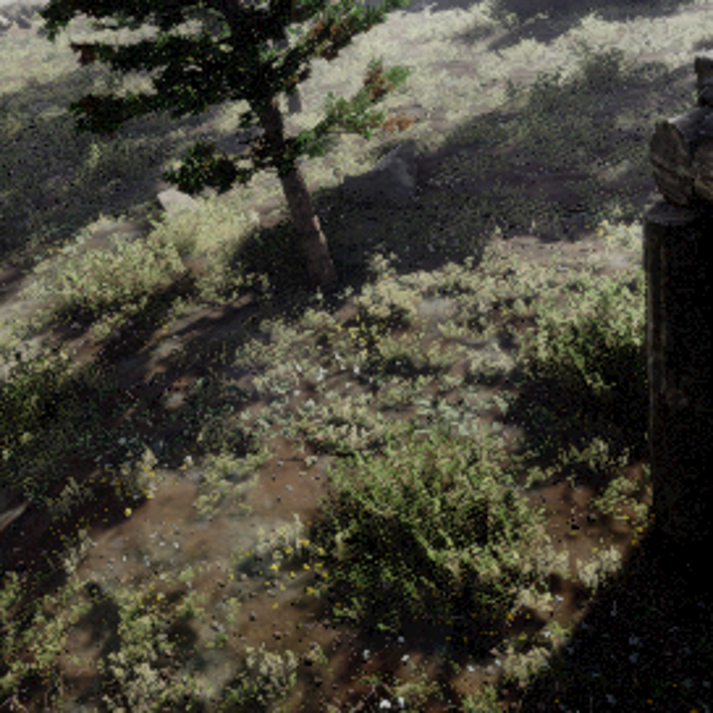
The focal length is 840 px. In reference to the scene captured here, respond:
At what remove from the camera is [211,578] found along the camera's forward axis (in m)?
7.15

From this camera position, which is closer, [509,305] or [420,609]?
[420,609]

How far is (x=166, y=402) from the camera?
9.49 metres

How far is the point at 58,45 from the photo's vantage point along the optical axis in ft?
111

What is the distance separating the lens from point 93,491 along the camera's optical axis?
835 centimetres

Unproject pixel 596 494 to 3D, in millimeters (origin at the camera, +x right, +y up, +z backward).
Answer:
(2002, -1095, -7548)

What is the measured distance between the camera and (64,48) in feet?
111

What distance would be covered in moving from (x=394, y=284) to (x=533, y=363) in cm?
235

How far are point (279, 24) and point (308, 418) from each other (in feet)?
13.8

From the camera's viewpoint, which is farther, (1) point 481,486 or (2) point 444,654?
(1) point 481,486

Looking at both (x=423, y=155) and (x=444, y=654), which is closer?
(x=444, y=654)

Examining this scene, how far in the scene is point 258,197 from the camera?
1495 centimetres

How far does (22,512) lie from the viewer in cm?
845

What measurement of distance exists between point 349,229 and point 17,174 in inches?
413

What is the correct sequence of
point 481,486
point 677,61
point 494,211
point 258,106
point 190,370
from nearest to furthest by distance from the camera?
point 481,486 < point 258,106 < point 190,370 < point 494,211 < point 677,61

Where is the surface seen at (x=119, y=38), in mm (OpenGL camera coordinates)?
(-10452, 13992, -34469)

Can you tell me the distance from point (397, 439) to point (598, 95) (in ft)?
40.5

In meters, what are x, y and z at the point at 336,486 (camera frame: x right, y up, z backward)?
(-0.20, -1.08, -7.67)

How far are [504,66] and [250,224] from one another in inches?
445

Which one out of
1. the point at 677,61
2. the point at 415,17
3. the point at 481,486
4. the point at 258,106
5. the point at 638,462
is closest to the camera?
the point at 481,486

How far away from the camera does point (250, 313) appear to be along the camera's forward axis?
10985mm

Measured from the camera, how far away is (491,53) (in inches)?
884

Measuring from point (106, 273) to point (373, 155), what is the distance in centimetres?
642
